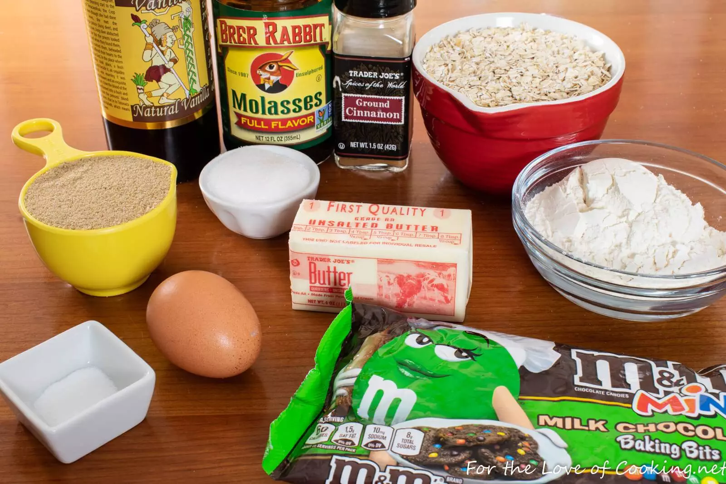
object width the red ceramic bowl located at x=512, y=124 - 10.5 centimetres
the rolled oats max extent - 10.0 centimetres
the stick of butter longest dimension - 8.6 centimetres
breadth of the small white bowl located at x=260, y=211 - 5.8 centimetres
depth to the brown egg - 48.2 centimetres
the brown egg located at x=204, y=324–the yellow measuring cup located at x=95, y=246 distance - 7.1 centimetres
